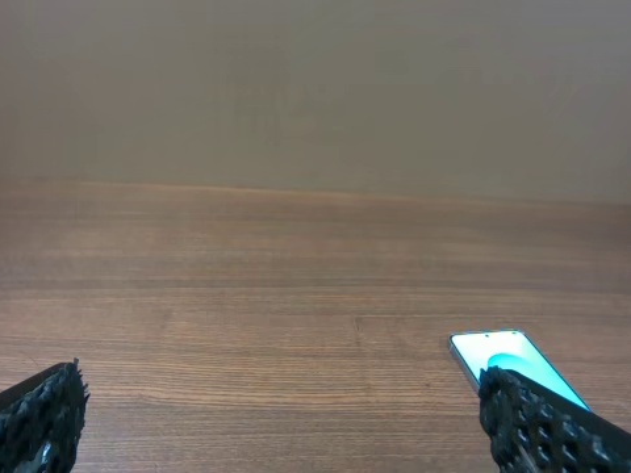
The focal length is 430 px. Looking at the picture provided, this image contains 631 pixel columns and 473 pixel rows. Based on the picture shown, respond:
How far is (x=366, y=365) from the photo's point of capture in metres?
0.34

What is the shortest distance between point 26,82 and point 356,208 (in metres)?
0.47

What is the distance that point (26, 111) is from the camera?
1.825 feet

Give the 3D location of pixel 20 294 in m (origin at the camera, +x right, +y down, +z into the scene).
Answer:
(-0.276, 0.055, 0.379)

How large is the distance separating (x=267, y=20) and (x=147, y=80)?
17.5cm

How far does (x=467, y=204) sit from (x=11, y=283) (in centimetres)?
58.3

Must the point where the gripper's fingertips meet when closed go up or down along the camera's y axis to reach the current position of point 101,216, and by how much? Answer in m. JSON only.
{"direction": "up", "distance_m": 0.060}

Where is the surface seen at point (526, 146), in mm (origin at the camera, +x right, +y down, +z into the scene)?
(304, -130, 630)

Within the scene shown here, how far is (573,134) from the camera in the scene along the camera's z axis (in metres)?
0.63

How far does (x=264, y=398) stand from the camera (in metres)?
0.31

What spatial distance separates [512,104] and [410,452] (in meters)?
0.50

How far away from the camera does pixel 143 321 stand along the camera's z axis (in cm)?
36.5

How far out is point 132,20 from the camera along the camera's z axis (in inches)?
20.17

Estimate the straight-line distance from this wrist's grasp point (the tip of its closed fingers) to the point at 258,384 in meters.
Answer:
0.24

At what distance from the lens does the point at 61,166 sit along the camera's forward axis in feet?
1.96

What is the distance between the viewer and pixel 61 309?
14.43 inches

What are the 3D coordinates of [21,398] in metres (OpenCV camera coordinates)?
(-0.051, 0.028, 0.071)

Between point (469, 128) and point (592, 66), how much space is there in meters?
0.17

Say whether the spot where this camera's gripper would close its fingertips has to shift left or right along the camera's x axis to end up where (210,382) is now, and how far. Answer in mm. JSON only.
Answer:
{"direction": "left", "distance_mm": 72}

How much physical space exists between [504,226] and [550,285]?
13.4 cm

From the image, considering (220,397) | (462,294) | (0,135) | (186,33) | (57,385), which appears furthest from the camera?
(0,135)

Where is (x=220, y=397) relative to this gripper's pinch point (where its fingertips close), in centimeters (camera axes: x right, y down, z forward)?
(-6.2, 8.2, 20.7)

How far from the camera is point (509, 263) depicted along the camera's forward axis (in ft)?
1.66

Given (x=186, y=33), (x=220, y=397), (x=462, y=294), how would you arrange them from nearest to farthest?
(x=220, y=397) < (x=462, y=294) < (x=186, y=33)

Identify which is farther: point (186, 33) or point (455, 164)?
point (455, 164)

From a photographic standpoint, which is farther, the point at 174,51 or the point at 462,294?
the point at 174,51

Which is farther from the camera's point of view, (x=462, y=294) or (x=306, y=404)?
(x=462, y=294)
